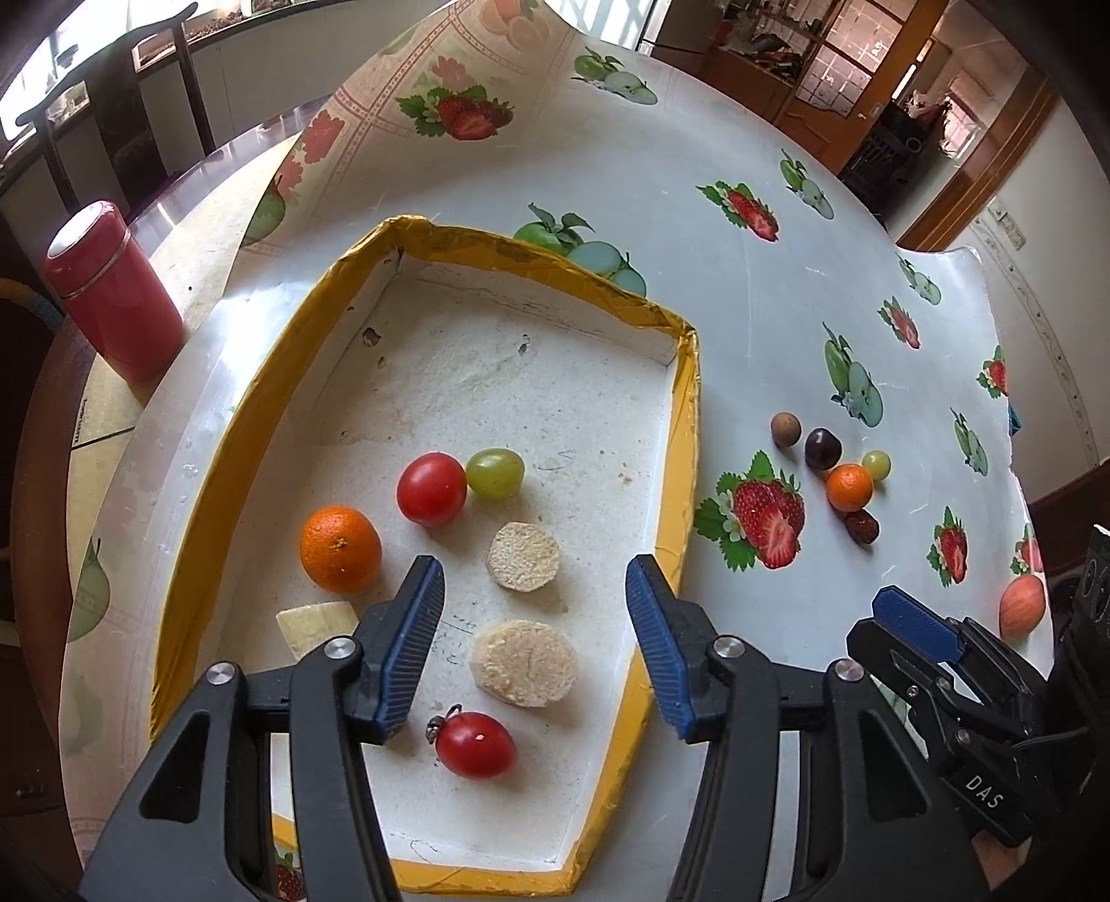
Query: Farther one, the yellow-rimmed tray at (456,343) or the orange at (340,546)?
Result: The yellow-rimmed tray
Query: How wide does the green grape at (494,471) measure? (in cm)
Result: 2.5 cm
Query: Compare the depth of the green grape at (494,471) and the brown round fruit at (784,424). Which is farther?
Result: The brown round fruit
